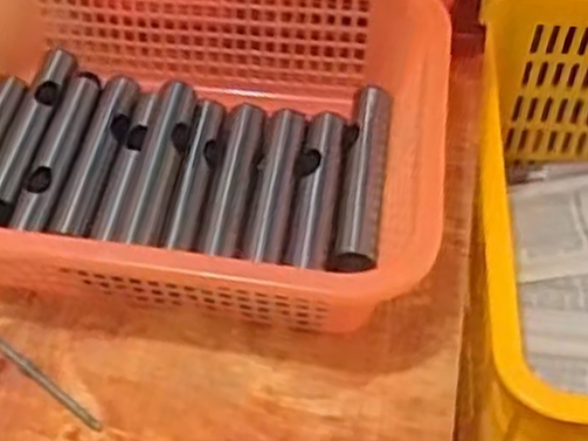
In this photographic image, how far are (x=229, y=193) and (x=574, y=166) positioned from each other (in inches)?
18.50

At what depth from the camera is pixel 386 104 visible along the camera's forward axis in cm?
60.0

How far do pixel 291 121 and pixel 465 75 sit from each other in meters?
0.15

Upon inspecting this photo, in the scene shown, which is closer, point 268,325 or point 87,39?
point 268,325

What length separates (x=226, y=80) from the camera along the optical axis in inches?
25.35

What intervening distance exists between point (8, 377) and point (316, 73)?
0.29m

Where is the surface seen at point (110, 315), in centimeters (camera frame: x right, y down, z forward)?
(-11.0, 5.7, 53.4)

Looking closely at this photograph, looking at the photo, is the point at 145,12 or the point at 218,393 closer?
the point at 218,393

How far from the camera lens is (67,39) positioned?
0.64m

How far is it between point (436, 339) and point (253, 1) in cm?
25.2

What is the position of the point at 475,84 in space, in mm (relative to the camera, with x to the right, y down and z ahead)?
(130, -98, 663)

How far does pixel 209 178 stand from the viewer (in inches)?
22.60

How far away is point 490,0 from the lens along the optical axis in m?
0.80

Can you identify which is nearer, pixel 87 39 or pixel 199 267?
pixel 199 267

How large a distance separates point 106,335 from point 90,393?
0.123 feet

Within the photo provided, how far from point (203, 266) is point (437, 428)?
15.7 cm

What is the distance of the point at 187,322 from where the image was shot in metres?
0.53

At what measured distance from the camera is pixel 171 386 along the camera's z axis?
20.02 inches

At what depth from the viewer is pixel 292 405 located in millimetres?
503

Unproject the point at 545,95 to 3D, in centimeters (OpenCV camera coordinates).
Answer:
(24.2, -12.2, 89.5)

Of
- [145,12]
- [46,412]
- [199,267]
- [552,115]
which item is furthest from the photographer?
[552,115]

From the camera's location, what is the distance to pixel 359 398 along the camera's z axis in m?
0.51

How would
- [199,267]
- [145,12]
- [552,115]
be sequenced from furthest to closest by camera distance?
[552,115], [145,12], [199,267]
